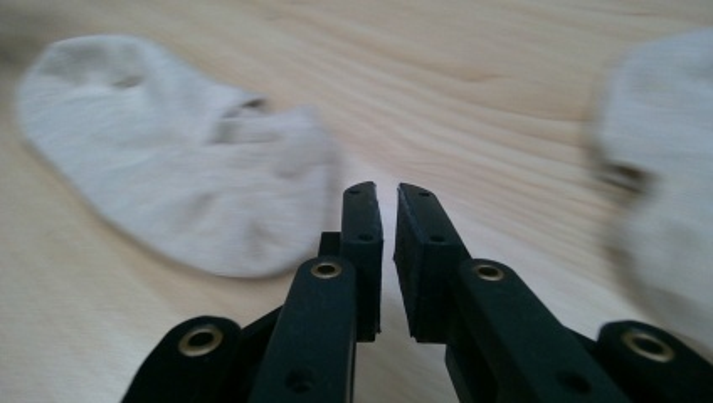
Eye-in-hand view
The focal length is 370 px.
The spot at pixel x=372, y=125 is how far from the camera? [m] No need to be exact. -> 0.17 meters
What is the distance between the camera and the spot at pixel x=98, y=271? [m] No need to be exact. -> 0.13 meters
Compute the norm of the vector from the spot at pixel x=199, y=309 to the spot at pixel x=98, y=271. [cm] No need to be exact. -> 4 centimeters
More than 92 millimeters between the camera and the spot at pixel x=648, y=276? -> yep
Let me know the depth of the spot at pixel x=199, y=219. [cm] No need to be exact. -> 14 centimeters
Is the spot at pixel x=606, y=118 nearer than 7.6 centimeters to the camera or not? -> nope
